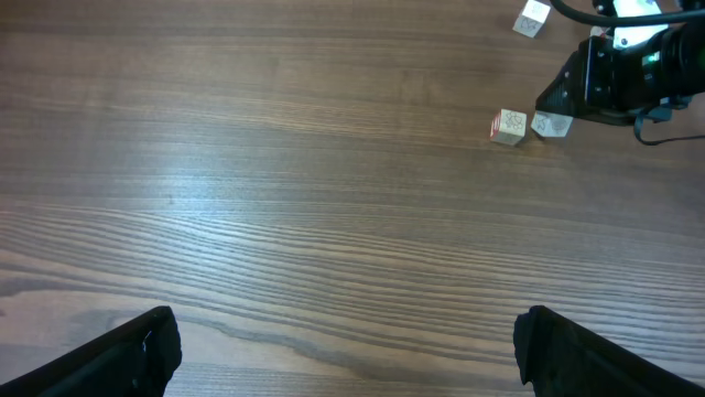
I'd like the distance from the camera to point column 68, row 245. 39.5 centimetres
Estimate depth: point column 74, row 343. 36.9 centimetres
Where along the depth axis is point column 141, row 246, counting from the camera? 39.6 centimetres
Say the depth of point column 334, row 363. 36.9 centimetres
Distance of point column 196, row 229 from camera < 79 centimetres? yes
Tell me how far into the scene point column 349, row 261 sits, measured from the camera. 39.7 centimetres
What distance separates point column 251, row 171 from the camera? 42.2 centimetres
